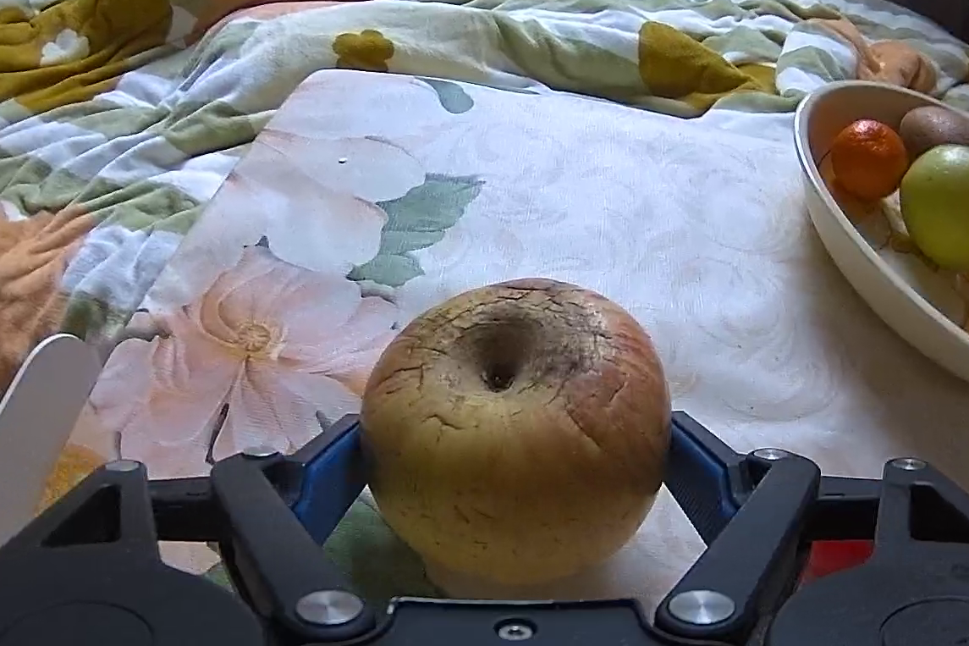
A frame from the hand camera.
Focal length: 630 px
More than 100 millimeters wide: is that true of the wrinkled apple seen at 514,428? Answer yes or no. No.
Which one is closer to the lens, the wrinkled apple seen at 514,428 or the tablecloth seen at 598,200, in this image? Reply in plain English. In the comparison between the wrinkled apple seen at 514,428 and the tablecloth seen at 598,200, the closer to the camera is the wrinkled apple.
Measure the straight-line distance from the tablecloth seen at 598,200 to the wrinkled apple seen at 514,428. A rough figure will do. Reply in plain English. Between the tablecloth seen at 598,200 and the wrinkled apple seen at 514,428, the distance is 15 centimeters.
